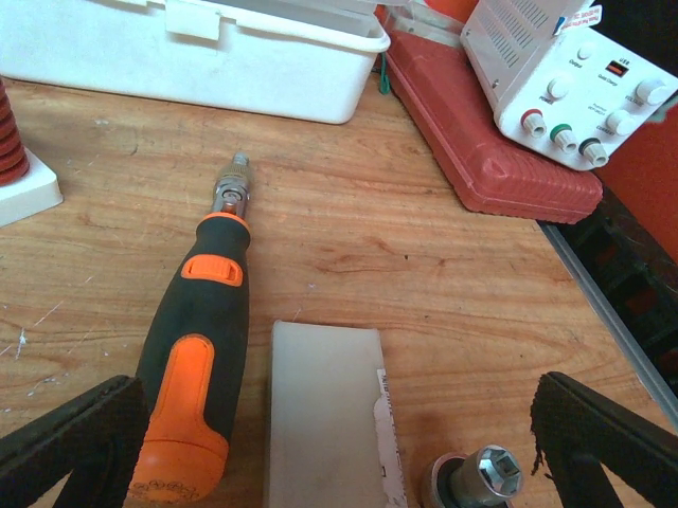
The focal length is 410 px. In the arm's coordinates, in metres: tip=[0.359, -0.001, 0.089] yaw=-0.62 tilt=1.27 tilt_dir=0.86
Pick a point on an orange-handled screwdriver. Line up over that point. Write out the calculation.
Orange-handled screwdriver: at (192, 362)
Spot straight below the gripper: (291, 473)
Offset right in the picture: about -0.039 m
Offset up in the picture: about 0.024 m
Picture right, in the arm's axes = (cos(yaw), sin(yaw)) = (cos(-0.62), sin(-0.62)) = (0.814, -0.581)
Picture up, in the arm's axes = (-sin(yaw), cos(yaw)) = (0.581, 0.814)
Move = offset right * picture right + offset up * picture up = -0.039 * (0.814, -0.581) + 0.024 * (0.581, 0.814) = (-0.018, 0.042) m
Goal = tip + move = (0.359, -0.001) + (-0.018, 0.042) = (0.341, 0.041) m
Distance to move = sqrt((-0.018)^2 + 0.042^2) = 0.046 m
Lined up before moving (within 0.02 m)? 0.046 >= 0.02, so no
